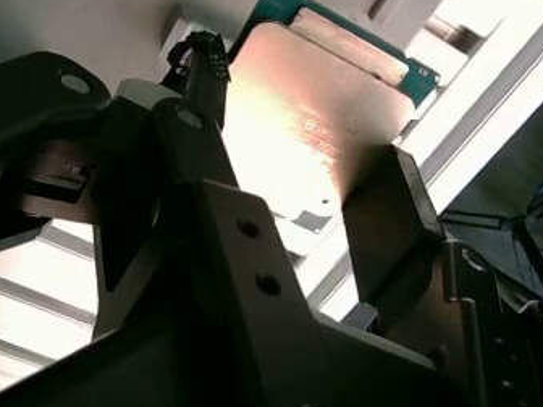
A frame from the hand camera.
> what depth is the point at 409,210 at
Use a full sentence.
Along the camera's viewing axis, the point at 409,210 is 137 mm out.
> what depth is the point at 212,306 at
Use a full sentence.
Along the camera's viewing axis, the point at 212,306 is 79 mm out.
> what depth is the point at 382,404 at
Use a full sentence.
Along the camera's viewing axis, the point at 382,404 is 83 mm out.
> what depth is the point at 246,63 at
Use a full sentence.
Along the camera's viewing axis, the point at 246,63 is 139 mm out.
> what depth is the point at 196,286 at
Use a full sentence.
Along the camera's viewing axis, the point at 196,286 is 84 mm out.
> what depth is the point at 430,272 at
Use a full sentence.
Along the camera's viewing axis, the point at 430,272 is 127 mm out.
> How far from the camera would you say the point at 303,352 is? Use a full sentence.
The distance from the camera to the point at 303,352 is 76 mm.
